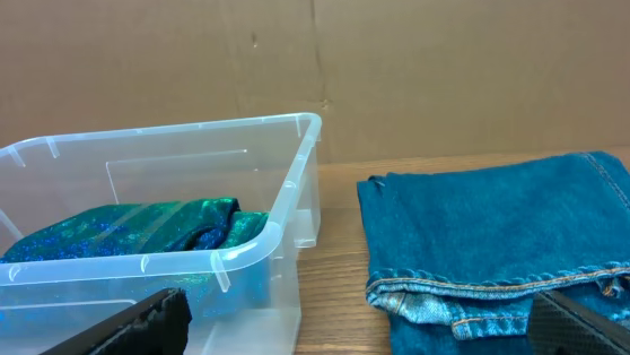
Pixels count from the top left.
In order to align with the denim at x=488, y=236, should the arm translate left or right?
Going by the photo, right.
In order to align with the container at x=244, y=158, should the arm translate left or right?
Going by the photo, left.
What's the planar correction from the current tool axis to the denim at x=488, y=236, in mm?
Go 118 millimetres right and 120 millimetres down.
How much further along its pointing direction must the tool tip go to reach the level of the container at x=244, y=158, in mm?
Roughly 357 millimetres ahead of the tips.
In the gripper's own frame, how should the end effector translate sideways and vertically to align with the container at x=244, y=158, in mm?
It's 146 millimetres left and 103 millimetres down.
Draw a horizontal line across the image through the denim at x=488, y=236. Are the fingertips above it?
No.
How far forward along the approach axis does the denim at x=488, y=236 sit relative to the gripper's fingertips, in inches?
Roughly 8.3 inches ahead of the tips.
